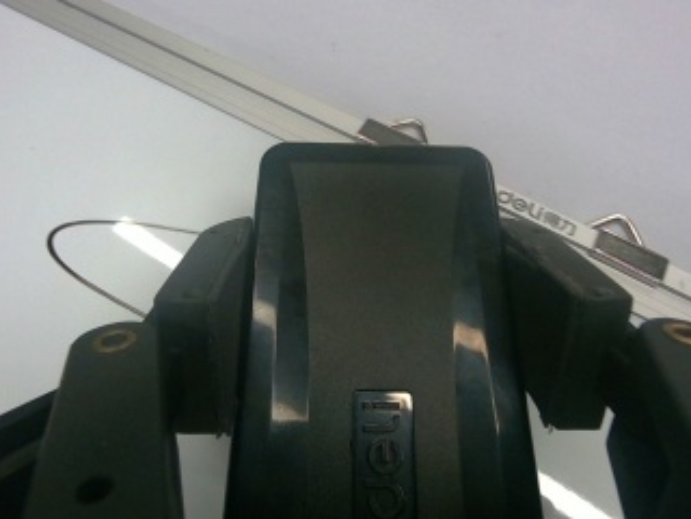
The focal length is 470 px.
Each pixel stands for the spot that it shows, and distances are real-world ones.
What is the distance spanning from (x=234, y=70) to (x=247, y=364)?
0.326 ft

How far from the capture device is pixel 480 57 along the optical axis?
0.169 metres

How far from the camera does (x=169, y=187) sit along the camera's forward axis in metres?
0.129

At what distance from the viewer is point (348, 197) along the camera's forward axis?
9.4cm

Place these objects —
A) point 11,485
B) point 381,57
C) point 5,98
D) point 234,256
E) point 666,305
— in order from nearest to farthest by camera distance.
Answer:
point 11,485
point 234,256
point 666,305
point 5,98
point 381,57

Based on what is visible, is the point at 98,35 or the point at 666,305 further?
the point at 98,35

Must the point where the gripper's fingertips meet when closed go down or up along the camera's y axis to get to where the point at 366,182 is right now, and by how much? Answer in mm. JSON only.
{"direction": "up", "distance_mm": 22}

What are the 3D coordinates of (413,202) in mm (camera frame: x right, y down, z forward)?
(13, -11, 93)

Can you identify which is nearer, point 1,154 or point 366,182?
point 366,182

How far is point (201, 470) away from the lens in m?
0.091

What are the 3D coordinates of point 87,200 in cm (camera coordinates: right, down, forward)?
(-7.0, -1.6, 12.6)

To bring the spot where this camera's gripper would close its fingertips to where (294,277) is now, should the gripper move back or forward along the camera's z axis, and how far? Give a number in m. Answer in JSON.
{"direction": "back", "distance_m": 0.026}

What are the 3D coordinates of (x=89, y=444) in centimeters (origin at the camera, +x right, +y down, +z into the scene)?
(-2.8, 2.0, 5.0)

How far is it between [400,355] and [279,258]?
0.029 m

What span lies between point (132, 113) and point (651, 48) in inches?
7.32

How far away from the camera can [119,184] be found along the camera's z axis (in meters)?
0.129

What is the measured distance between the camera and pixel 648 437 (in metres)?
0.062

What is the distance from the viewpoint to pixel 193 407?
0.074 meters

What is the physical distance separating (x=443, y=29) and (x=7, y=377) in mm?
174

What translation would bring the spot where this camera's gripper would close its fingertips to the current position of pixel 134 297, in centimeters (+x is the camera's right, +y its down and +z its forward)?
(-5.9, 0.3, 0.3)

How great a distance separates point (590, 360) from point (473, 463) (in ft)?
0.079

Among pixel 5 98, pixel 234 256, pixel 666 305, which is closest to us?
pixel 234 256

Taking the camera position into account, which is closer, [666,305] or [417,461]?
[417,461]

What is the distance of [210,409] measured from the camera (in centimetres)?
7.4

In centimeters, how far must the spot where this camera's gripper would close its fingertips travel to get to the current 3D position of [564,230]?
5.3

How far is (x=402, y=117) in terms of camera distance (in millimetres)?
153

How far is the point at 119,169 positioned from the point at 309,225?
0.234ft
